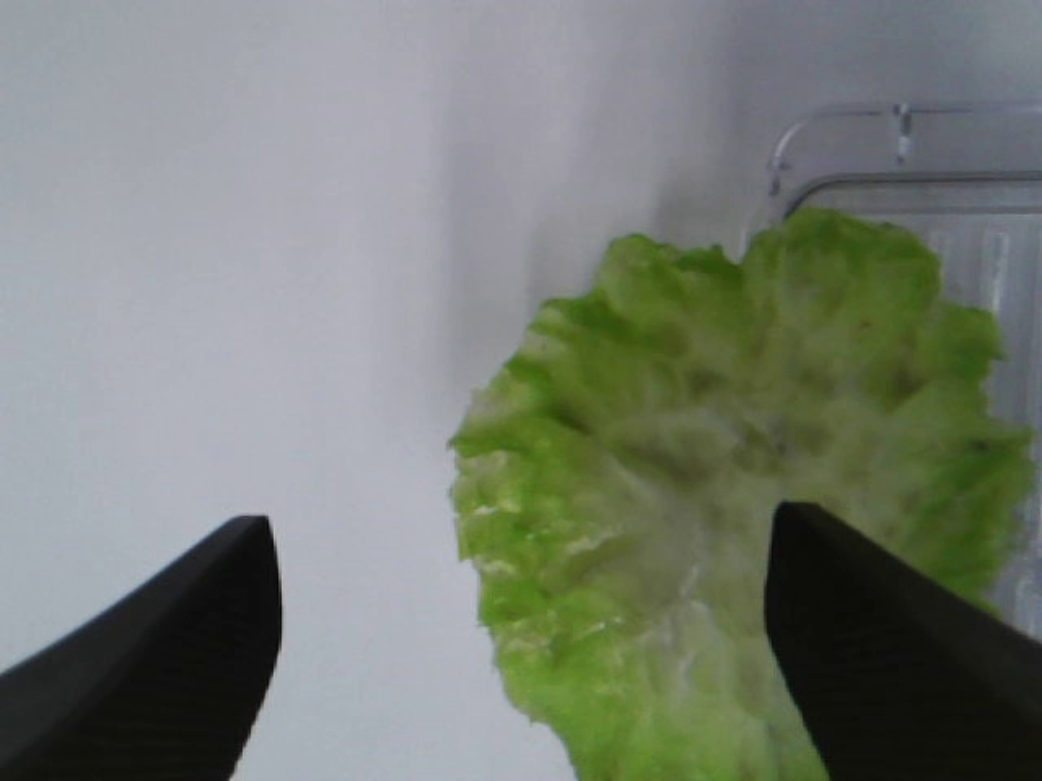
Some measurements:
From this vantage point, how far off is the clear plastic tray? approx. 17.2 cm
